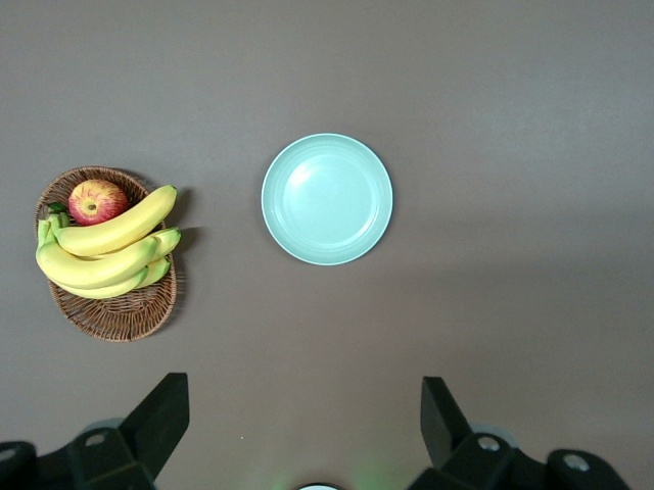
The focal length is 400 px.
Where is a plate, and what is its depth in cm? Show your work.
Location: (328, 189)
Edges: (327, 134), (327, 264)
Span in pixels = 264 - 134 = 130 px
Physical span ~ 19.9 cm
Distance = focal length * physical span / span in pixels = 400 * 19.9 / 130 = 61.2 cm
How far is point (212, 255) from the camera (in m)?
0.642
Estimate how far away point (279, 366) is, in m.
0.675
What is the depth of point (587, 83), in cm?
59.0
